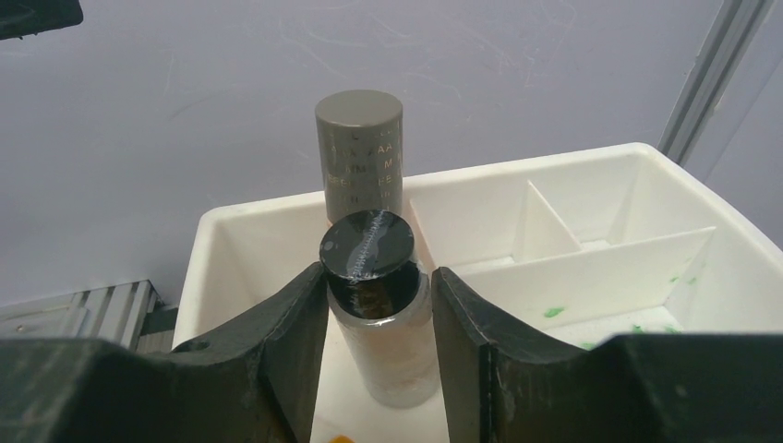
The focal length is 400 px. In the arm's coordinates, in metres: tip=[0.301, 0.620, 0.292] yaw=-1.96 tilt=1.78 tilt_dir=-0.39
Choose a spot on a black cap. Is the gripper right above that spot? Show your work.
Black cap: at (366, 254)
Going straight down, the gripper lands at: (378, 274)
Error right in the image ≈ -0.002 m
Error up in the image ≈ -0.018 m (measured parallel to the ground, though from here the point appears above the landing spot)
Image right, in the arm's axes = (cos(yaw), sin(yaw)) = (cos(-1.96), sin(-1.96)) = (-0.379, -0.925)
Image up, in the arm's axes = (-sin(yaw), cos(yaw)) = (0.925, -0.379)
Move = error right × image right + error up × image up = -0.002 × (-0.379, -0.925) + (-0.018) × (0.925, -0.379) = (-0.016, 0.009) m
New position = tip + move = (0.301, 0.620) + (-0.016, 0.009) = (0.285, 0.629) m
Length of the move = √((-0.016)² + 0.009²) = 0.018 m
Lined up (within 0.02 m)? 0.018 < 0.02, so yes
